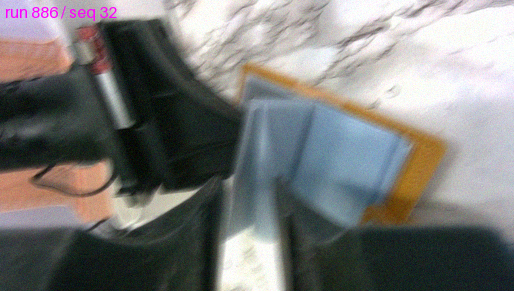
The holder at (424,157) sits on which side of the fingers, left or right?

Right

